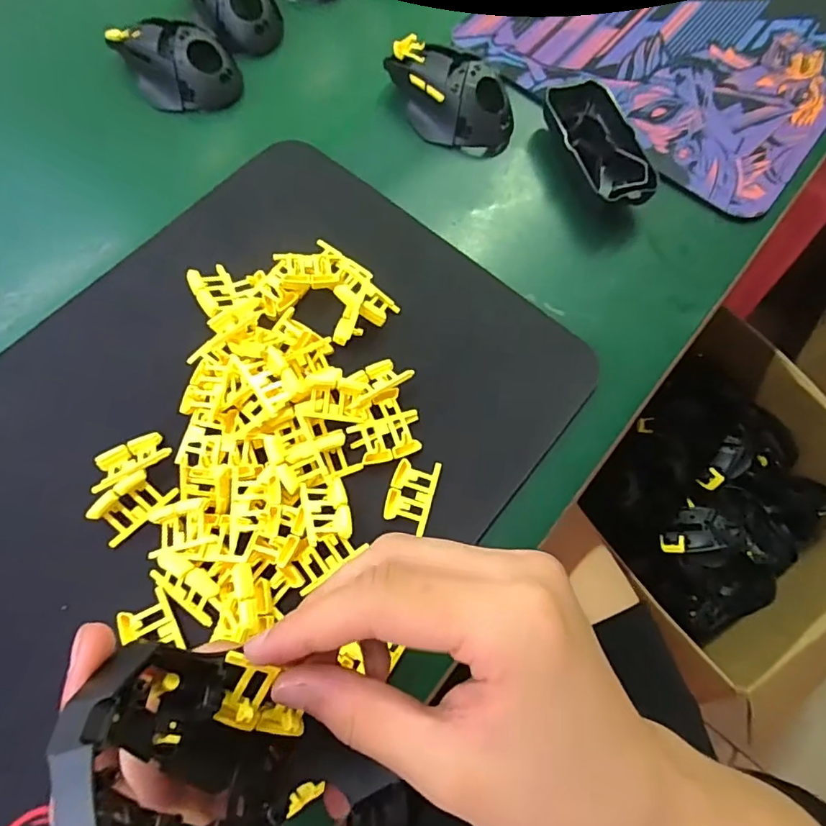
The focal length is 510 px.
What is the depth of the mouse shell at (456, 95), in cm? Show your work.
Edge pixels: (384, 69), (513, 114)
True size: about 10.5 cm
Size in the image = sqrt((513 - 384)^2 + (114 - 69)^2) = 137 px
Depth = focal length * true size / size in the image = 510 * 10.5 / 137 = 39.1 cm
